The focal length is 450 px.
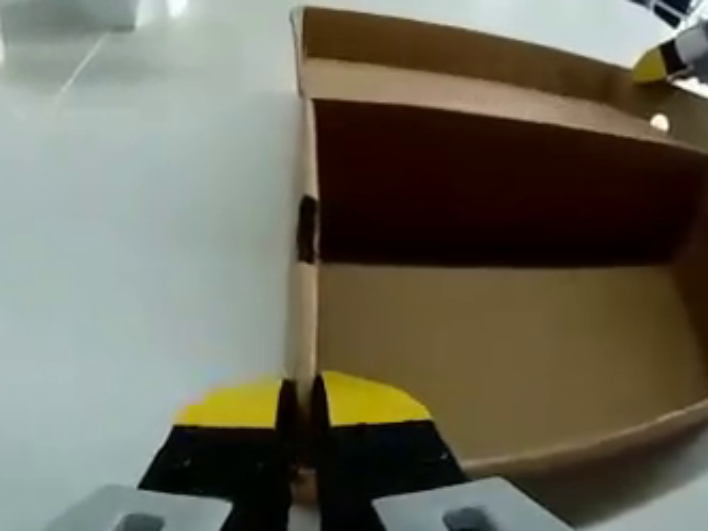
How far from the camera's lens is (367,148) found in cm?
20.8

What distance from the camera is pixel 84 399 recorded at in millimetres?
178

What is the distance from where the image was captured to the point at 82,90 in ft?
1.020

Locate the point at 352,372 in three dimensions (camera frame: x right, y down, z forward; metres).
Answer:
(0.000, 0.051, 0.211)

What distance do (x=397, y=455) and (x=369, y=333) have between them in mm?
145

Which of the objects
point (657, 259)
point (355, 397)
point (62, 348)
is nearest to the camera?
point (355, 397)

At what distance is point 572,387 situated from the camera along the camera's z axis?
22.1cm

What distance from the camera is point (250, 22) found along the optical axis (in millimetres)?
421

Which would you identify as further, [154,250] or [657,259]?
[657,259]

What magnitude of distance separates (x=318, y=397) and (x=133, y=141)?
0.260 metres

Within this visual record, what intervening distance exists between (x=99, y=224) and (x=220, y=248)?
0.077m

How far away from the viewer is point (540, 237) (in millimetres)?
269

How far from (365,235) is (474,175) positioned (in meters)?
0.068

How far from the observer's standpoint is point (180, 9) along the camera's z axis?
1.374 feet

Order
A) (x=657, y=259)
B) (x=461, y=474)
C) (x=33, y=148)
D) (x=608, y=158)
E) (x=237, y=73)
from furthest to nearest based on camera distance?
(x=237, y=73)
(x=657, y=259)
(x=33, y=148)
(x=608, y=158)
(x=461, y=474)

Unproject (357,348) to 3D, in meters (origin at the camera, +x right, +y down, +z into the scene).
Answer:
(0.002, 0.041, 0.220)

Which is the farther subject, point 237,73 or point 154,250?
point 237,73

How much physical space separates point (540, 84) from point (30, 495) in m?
0.444

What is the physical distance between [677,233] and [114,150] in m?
0.426

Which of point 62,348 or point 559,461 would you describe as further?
point 62,348

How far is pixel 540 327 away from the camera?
0.242 m

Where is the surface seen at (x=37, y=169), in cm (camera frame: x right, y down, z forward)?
(-21.8, -5.9, 25.2)

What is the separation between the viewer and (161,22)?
1.315ft
